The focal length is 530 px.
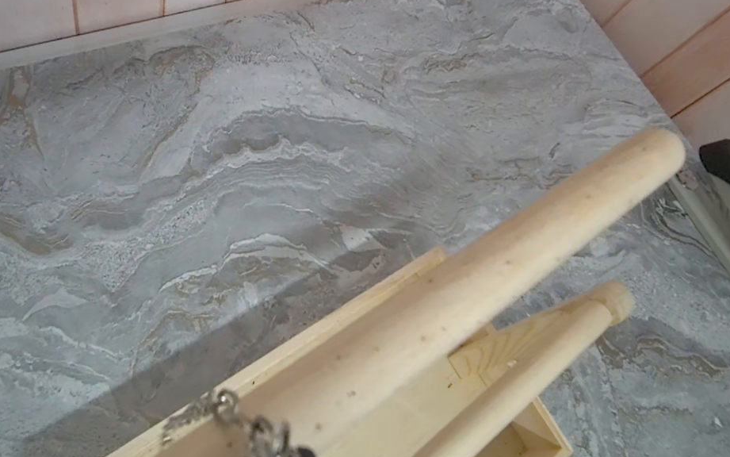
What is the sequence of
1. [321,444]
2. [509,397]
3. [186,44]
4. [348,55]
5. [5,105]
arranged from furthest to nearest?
[348,55]
[186,44]
[5,105]
[509,397]
[321,444]

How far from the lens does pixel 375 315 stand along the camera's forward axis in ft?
0.44

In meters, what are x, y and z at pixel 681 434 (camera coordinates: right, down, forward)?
(0.238, 0.146, 0.479)

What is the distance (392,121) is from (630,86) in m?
0.31

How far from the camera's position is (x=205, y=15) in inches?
17.02

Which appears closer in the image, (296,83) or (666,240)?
(296,83)

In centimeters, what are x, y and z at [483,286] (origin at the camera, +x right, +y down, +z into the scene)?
(2.9, 1.3, 14.6)

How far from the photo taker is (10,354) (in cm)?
29.5

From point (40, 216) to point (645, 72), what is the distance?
2.118 ft

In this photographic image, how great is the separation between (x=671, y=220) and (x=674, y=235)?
0.01m

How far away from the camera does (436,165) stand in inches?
18.70

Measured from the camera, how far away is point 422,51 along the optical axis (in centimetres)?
52.0

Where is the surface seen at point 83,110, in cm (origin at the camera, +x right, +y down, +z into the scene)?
(-20.9, -8.1, 36.0)

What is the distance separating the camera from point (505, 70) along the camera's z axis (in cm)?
55.7

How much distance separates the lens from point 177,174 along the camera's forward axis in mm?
374

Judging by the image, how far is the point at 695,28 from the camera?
0.61 metres

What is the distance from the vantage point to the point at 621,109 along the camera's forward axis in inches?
23.78

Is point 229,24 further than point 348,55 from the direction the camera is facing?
No

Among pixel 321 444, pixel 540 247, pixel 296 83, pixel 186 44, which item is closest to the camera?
pixel 321 444

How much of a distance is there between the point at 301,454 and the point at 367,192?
348 mm

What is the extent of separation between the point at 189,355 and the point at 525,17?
1.601 feet

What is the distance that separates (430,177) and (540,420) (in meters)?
0.19
